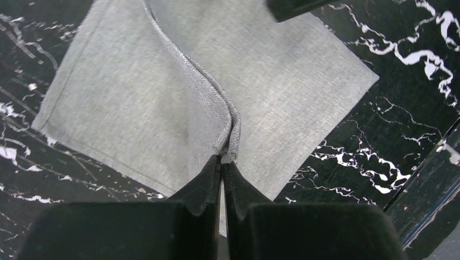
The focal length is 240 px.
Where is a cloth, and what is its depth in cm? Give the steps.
Location: (139, 109)
Endpoints: (81, 26), (317, 144)
Size in the image = sqrt((317 - 81)**2 + (144 - 26)**2) = 264 px
True size ~ 26.1 cm
Distance = focal length * true size / size in the image = 240 * 26.1 / 264 = 23.7 cm
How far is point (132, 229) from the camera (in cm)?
3.1
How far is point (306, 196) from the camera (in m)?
0.302
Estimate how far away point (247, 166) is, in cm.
27.2
